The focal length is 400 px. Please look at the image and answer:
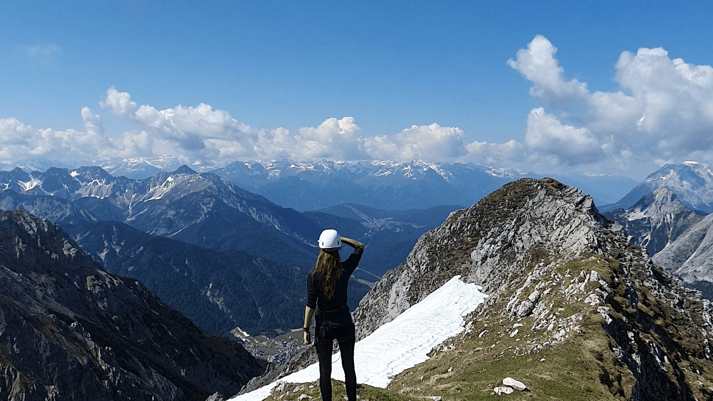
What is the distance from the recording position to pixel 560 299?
1172 inches

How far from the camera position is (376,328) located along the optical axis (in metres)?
64.7

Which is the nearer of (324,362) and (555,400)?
(324,362)

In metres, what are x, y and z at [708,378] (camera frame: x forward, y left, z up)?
(28.90, -23.81, -12.17)

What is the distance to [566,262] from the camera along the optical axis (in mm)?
38135

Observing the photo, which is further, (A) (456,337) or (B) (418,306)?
(B) (418,306)

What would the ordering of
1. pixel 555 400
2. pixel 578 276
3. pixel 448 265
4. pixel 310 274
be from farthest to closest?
pixel 448 265 > pixel 578 276 > pixel 555 400 > pixel 310 274

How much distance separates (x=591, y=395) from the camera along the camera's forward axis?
1875 cm

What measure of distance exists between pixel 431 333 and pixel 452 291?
15.5 meters

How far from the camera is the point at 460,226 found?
70.2 metres

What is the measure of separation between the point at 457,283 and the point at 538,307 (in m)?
24.6

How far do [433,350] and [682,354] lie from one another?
17.7m

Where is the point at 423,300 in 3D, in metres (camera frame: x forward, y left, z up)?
(54.91, -9.00, -13.66)

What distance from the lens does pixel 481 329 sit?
3300cm

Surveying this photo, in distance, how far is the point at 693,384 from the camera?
26716 mm

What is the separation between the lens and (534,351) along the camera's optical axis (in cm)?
2367

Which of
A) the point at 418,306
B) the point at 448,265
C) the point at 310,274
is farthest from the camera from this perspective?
the point at 448,265

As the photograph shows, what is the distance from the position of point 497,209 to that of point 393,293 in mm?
22490

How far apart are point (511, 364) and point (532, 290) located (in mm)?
13467

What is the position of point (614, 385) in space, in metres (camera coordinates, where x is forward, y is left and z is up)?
(20.22, -12.40, -8.97)

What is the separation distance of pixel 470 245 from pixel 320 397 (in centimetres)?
5225

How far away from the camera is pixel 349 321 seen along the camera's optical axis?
10908mm

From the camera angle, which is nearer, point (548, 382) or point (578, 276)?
point (548, 382)
